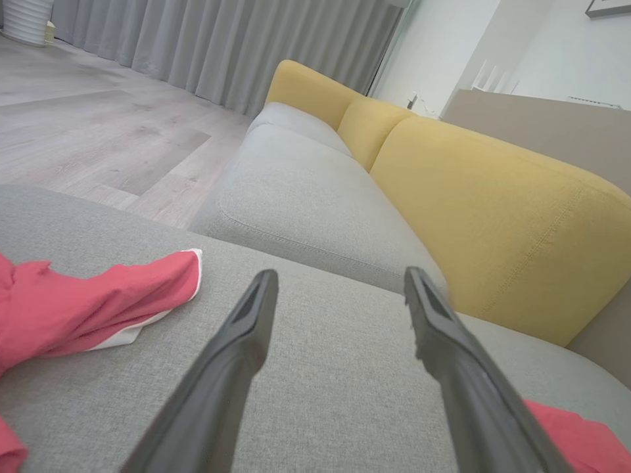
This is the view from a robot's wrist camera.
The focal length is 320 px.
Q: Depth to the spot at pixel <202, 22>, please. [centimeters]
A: 319.3
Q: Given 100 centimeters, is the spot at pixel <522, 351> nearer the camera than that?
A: Yep.
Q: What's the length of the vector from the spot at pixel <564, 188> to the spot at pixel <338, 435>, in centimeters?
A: 65.3
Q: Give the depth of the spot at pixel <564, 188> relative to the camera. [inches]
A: 23.6
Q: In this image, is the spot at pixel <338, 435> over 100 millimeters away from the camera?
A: Yep.
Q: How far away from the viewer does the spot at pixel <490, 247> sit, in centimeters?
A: 69.0
